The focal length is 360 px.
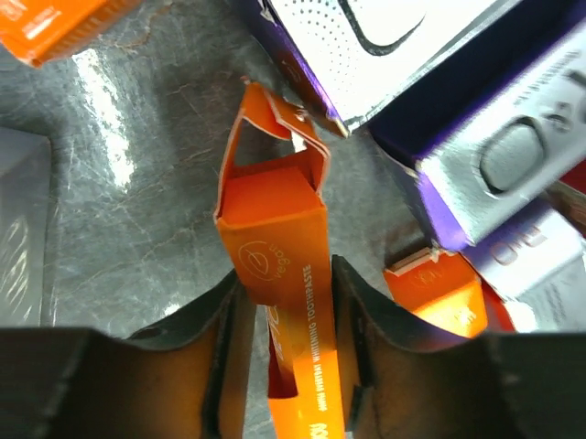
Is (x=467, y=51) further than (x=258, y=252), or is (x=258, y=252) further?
(x=467, y=51)

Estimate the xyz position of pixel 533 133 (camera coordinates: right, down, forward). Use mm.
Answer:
(77, -29, 117)

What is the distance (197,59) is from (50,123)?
0.169ft

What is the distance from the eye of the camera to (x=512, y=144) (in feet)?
0.382

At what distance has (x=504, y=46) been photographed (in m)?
0.110

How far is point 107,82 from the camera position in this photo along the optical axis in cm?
11.3

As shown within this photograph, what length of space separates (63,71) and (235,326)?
0.306 ft

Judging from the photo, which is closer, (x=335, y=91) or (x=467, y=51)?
(x=335, y=91)

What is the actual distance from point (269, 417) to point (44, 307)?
0.472 ft

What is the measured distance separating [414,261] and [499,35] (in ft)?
0.327

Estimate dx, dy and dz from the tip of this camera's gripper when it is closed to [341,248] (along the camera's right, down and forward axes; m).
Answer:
(0.022, -0.006, 0.022)

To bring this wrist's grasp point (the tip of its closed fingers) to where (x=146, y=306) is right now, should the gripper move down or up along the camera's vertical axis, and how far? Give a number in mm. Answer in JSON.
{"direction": "down", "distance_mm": 19}

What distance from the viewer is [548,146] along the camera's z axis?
121 mm

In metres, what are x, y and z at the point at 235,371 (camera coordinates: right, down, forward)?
(-0.015, 0.037, 0.087)

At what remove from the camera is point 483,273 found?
170mm

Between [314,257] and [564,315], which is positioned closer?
[314,257]

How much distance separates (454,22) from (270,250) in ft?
0.254

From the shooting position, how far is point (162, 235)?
0.471 ft

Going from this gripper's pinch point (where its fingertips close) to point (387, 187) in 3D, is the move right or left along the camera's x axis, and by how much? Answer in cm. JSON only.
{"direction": "right", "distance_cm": 4.2}

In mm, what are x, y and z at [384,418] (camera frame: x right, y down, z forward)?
(15, 34, 62)

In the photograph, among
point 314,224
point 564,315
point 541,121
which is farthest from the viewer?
point 564,315

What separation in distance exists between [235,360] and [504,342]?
68 millimetres

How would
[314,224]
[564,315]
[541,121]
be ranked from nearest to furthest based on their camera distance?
[314,224]
[541,121]
[564,315]

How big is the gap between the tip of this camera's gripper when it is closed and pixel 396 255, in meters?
0.062

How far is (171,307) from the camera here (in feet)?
0.531

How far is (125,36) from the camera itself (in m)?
0.108

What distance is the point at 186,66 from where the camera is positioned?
0.383 ft
